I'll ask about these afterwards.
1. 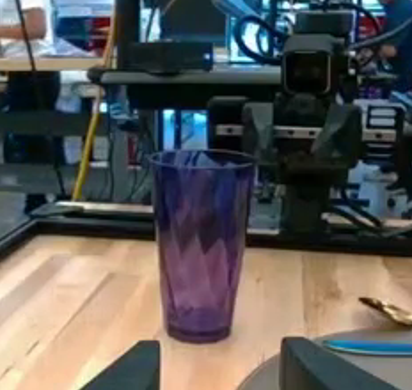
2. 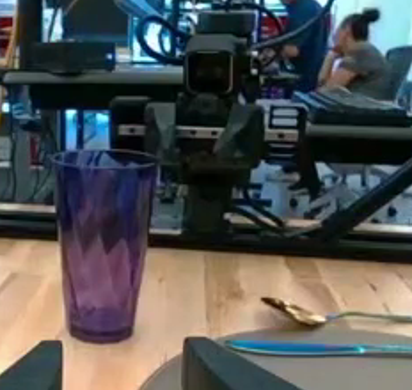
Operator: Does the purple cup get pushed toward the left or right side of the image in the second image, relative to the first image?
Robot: Left.
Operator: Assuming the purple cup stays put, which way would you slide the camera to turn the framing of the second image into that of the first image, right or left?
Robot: Left.
